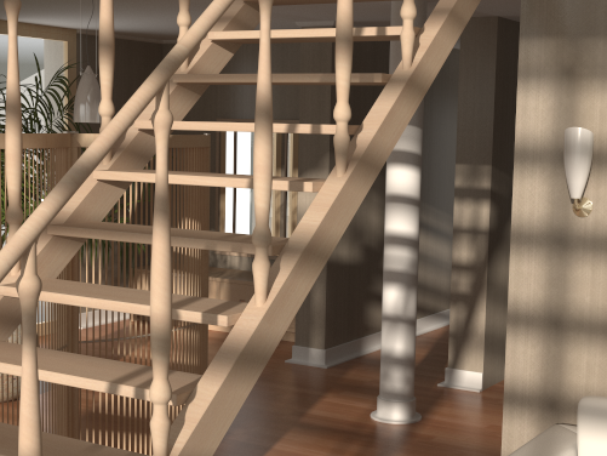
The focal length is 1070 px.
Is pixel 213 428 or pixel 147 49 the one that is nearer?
pixel 213 428

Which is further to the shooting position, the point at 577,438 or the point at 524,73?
the point at 524,73

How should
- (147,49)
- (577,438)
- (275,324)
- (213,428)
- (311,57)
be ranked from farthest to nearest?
(147,49), (311,57), (577,438), (275,324), (213,428)

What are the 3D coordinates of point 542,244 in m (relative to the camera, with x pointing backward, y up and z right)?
(-4.33, -0.07, 0.97)

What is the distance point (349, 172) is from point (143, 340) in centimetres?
545

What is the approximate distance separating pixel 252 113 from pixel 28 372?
6.98m

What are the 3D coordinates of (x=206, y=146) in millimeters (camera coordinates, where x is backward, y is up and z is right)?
(-4481, 339, -402)

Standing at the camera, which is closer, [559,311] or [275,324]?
[275,324]

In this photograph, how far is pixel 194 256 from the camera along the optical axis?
4429 millimetres

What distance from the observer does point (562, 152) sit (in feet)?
14.0

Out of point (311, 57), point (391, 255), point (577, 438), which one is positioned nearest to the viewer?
point (577, 438)

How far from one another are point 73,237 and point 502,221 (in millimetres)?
4057

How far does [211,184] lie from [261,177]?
0.54 m

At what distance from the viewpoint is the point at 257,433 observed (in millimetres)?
5907

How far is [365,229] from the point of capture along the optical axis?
797 cm

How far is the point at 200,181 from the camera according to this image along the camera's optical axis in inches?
133

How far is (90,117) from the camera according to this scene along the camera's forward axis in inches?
194

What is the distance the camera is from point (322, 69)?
24.4 ft

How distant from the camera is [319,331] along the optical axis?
7593mm

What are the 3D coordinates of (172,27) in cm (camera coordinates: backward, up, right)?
(-816, 151, -98)

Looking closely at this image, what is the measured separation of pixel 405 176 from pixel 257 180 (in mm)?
3281

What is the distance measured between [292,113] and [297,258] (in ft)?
19.5

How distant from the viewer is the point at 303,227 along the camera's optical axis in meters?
3.10
